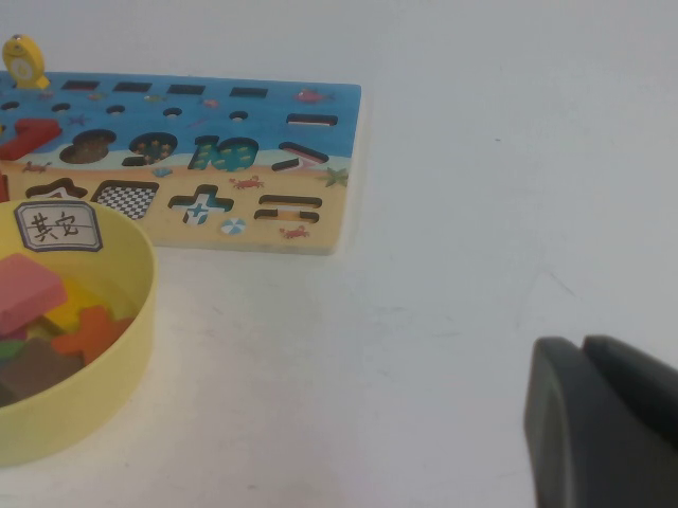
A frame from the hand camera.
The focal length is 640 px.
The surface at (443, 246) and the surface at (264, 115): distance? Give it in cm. ~17.5 cm
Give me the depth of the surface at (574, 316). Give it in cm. It's roughly 29.7 cm from the lens.
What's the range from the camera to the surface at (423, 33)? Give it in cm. I'd estimate 53.7 cm.
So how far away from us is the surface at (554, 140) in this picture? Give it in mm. I'd estimate 412 mm.
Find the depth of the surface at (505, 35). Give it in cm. I'd estimate 52.4 cm.
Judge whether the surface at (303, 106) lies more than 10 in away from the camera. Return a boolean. true
